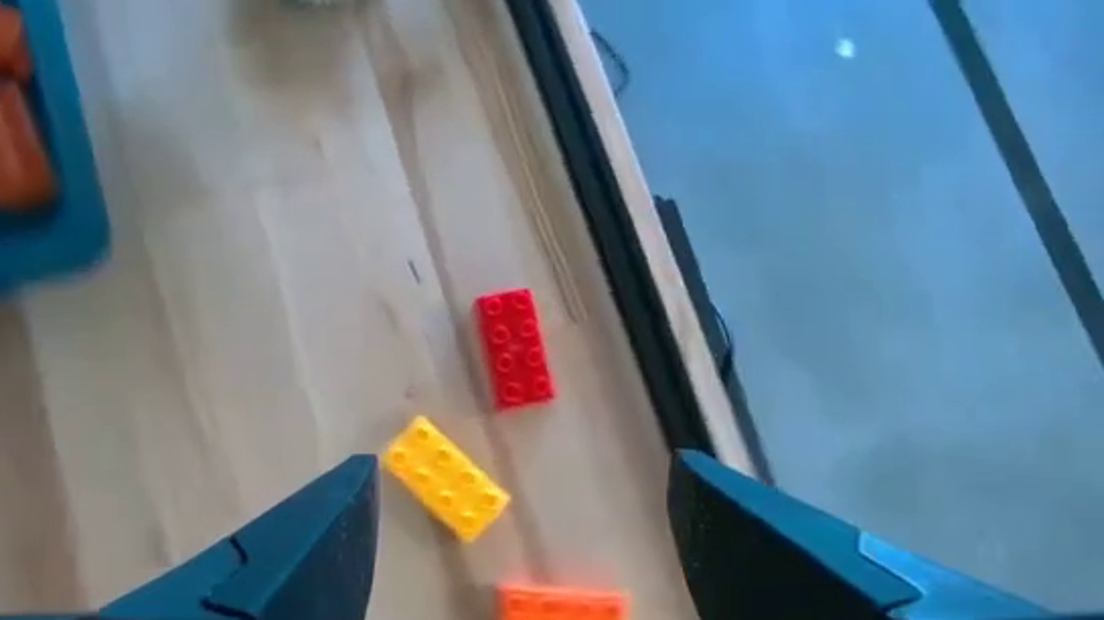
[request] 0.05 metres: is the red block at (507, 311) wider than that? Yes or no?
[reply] no
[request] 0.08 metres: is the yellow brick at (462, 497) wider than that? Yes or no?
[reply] no
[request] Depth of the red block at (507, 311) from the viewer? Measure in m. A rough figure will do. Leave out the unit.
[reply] 0.36
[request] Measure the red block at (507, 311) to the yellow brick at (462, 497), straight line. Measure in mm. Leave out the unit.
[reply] 104
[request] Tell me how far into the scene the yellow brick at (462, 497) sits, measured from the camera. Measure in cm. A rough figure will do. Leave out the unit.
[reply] 34
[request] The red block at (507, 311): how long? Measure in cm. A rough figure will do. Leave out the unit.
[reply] 6
